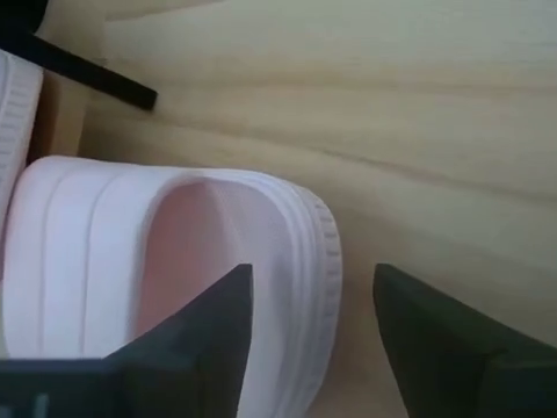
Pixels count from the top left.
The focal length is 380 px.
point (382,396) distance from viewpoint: 11.2 cm
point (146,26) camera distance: 21.5 cm
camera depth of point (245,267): 10.2 cm
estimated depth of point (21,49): 15.2 cm
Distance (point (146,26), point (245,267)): 17.7 cm
